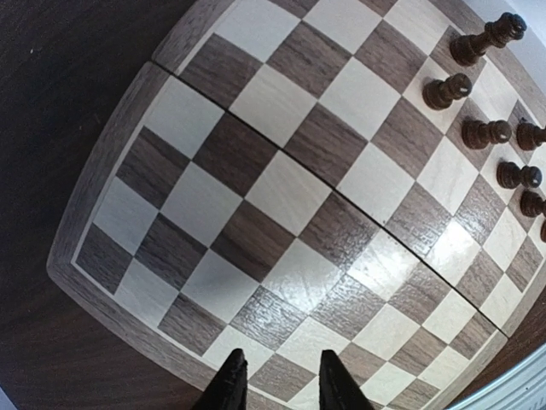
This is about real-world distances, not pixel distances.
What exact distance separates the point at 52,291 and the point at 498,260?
1.013 feet

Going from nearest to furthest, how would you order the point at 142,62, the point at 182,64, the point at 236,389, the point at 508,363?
the point at 236,389 < the point at 182,64 < the point at 142,62 < the point at 508,363

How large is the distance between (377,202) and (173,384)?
0.618ft

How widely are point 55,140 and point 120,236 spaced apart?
3.63 inches

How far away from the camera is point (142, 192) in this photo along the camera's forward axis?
0.130 metres

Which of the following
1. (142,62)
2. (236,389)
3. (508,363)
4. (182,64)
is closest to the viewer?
(236,389)

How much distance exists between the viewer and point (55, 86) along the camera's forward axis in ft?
0.465

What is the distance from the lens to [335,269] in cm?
13.8

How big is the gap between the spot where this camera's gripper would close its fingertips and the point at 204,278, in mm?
64

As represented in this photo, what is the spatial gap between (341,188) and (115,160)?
11.3 centimetres

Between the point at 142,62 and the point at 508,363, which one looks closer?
the point at 142,62

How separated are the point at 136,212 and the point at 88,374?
0.554 feet

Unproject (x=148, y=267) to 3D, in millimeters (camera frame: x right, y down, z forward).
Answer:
(-69, 28, 137)

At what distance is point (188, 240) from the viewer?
135 millimetres

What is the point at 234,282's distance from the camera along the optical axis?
13.8 centimetres

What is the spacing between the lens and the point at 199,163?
128mm

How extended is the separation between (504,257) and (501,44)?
12.1cm

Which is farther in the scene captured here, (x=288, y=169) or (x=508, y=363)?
(x=508, y=363)

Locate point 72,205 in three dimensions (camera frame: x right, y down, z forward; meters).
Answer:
(-0.116, -0.005, 0.130)

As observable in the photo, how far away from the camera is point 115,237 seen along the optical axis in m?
0.134

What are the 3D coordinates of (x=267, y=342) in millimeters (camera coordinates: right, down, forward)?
(-7, 69, 145)

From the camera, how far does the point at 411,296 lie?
0.141 metres

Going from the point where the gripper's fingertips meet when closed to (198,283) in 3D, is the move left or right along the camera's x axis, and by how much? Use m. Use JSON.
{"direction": "left", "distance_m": 0.043}

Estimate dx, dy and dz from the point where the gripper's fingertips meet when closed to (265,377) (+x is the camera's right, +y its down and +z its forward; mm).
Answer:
(-10, 41, 56)

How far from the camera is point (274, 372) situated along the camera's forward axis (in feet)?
0.487

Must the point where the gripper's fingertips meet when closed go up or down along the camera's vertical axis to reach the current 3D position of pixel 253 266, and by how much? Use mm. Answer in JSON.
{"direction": "up", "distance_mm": 28}

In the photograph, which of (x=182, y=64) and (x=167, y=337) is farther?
(x=167, y=337)
